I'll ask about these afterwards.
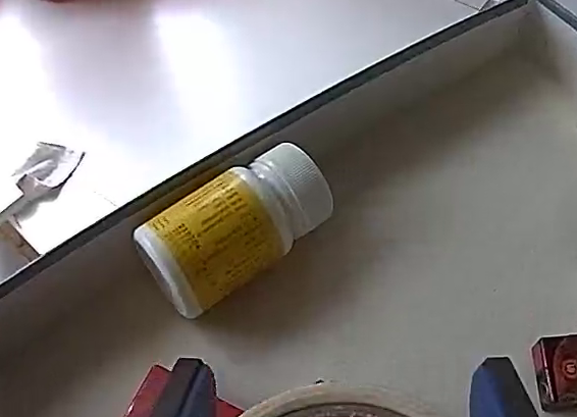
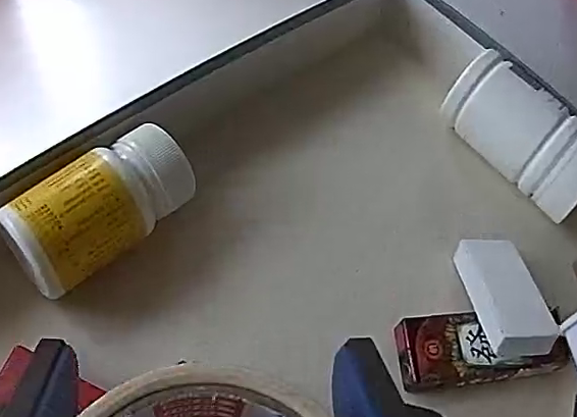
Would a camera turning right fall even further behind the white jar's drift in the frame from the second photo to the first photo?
no
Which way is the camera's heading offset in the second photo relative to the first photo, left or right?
right
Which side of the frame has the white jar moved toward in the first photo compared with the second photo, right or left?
right
